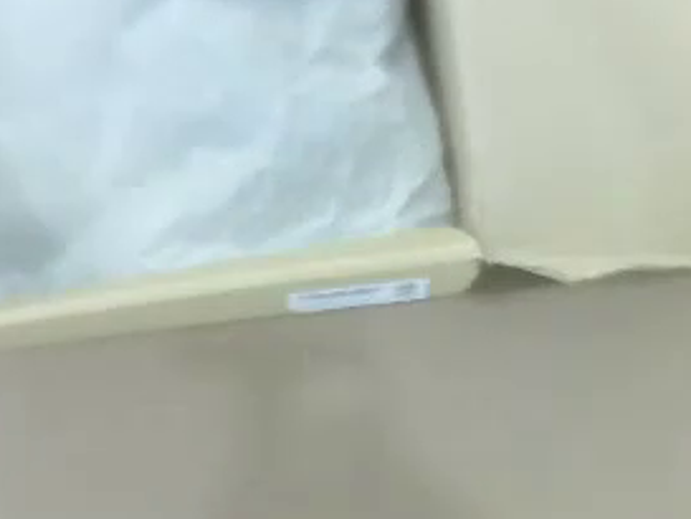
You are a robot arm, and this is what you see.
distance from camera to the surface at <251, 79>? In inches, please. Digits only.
12.8
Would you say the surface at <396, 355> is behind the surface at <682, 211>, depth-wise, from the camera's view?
Yes
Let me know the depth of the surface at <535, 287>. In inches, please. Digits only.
16.2
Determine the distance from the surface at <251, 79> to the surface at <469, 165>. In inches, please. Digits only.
3.4
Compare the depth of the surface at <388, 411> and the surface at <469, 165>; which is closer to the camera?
surface at <469, 165>
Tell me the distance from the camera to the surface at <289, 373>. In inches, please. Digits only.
16.1
